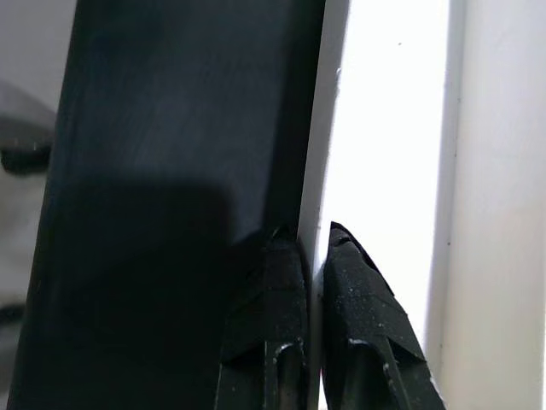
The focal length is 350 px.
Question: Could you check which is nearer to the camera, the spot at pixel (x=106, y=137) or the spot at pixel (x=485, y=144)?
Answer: The spot at pixel (x=106, y=137).

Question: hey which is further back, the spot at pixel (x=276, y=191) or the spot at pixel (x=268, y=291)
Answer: The spot at pixel (x=276, y=191).

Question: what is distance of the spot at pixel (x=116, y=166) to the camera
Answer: About 4.6 in.

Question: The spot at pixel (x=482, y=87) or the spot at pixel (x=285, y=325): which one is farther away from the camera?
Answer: The spot at pixel (x=482, y=87).

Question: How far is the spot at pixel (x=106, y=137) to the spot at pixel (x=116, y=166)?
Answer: About 0.4 in.

